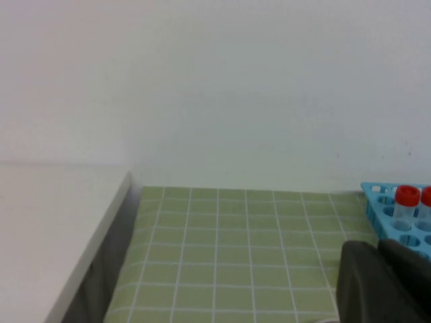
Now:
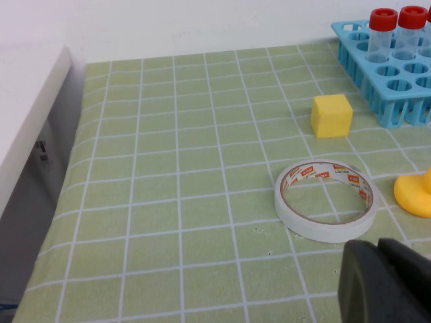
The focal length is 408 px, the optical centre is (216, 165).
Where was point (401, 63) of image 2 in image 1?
[422, 234]
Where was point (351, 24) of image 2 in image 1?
[379, 186]
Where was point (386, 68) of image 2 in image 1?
[409, 237]
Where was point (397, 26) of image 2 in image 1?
[420, 203]
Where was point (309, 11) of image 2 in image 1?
[342, 167]
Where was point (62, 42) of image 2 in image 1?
[126, 166]
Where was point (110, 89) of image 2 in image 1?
[161, 214]
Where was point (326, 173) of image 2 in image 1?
out of view
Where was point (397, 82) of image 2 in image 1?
[418, 253]
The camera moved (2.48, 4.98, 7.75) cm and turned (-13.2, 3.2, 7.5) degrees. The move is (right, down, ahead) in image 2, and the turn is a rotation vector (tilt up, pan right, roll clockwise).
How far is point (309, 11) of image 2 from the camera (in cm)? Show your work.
Match in image 1: (342, 167)
Lens distortion: small
Without the rotation = (342, 167) rotated by (13.2, -3.2, -7.5) degrees = (314, 57)
Shift in y = 57 - 11 = 46 px
Pixels from centre = 57 - 165 = -108 px
Depth = (focal length * move down - pixels from centre * move ahead) / shift = (408 * 4.98 - (-108) * 7.75) / 46 = (2031.84 - (-837)) / 46 = 2868.84 / 46 = 62.4 cm
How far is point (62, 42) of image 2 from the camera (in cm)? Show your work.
Match in image 1: (126, 166)
Lens distortion: small
Without the rotation = (126, 166) rotated by (13.2, -3.2, -7.5) degrees = (94, 84)
Shift in y = 84 - 42 = 42 px
Pixels from centre = 84 - 165 = -81 px
Depth = (focal length * move down - pixels from centre * move ahead) / shift = (408 * 4.98 - (-81) * 7.75) / 42 = (2031.84 - (-627.75)) / 42 = 2659.59 / 42 = 63.3 cm
